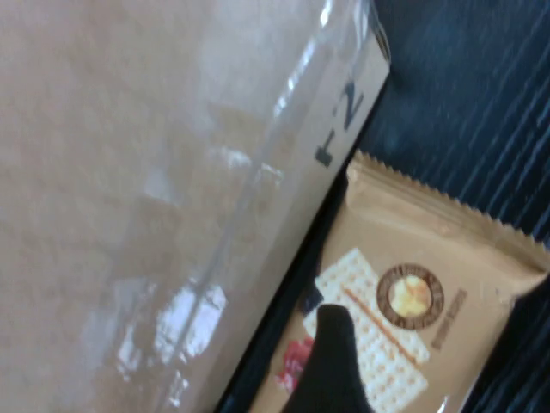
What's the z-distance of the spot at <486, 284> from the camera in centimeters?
About 12.8 centimeters.
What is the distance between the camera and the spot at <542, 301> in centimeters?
About 12.4 centimeters.
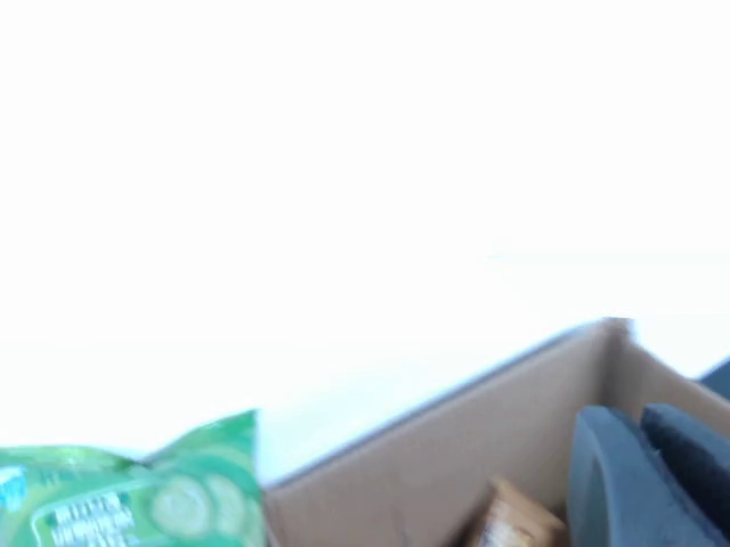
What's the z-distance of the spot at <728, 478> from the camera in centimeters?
About 8.8 centimeters.
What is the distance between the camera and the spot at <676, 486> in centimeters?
About 8.6 centimeters.
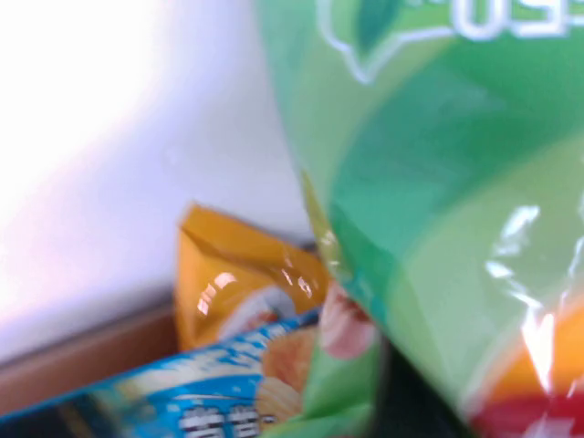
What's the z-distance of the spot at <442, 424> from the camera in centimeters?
About 7.5 centimeters.
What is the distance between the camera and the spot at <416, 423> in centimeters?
About 7.5 centimeters.
